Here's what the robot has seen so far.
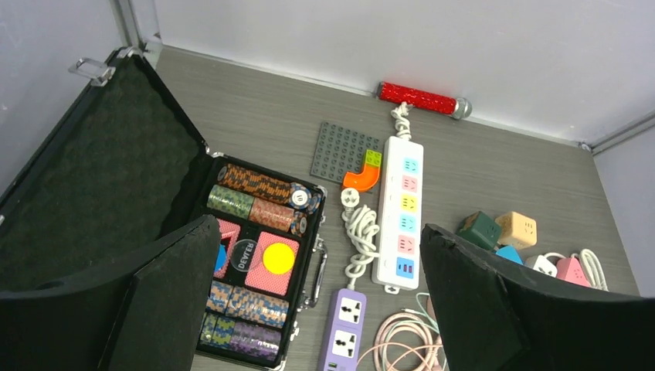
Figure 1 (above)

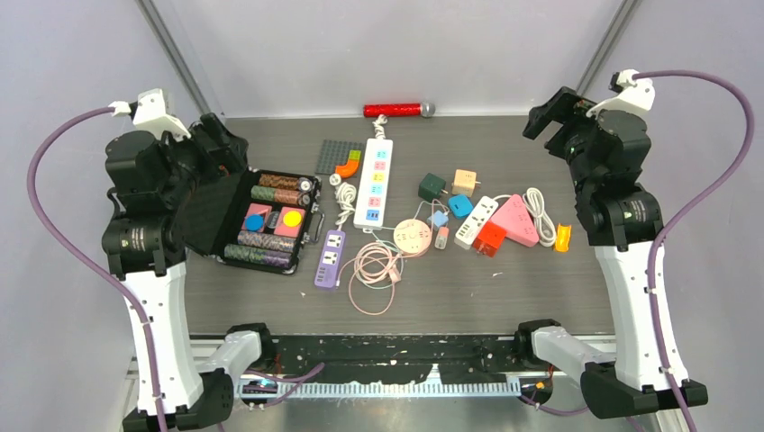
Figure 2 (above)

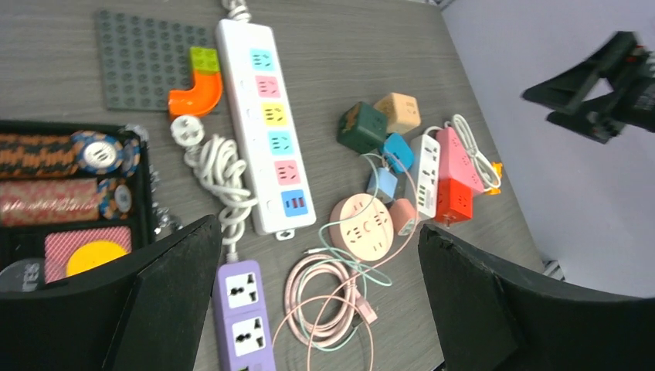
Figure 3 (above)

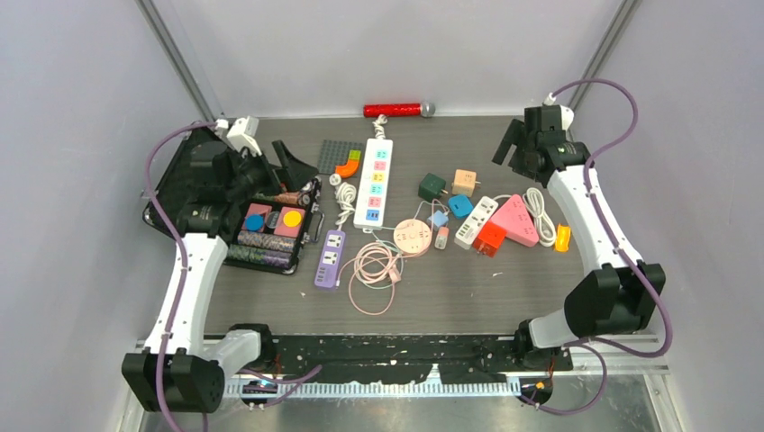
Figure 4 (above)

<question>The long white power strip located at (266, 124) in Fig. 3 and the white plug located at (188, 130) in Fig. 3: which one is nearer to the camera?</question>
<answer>white plug</answer>
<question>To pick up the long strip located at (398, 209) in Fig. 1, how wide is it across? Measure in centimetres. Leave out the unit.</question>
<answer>8.7</answer>
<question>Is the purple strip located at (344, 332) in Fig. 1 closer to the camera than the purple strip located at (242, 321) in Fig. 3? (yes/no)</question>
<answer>No</answer>
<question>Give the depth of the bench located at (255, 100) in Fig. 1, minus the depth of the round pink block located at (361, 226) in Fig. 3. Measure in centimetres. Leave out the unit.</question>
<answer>18.6</answer>
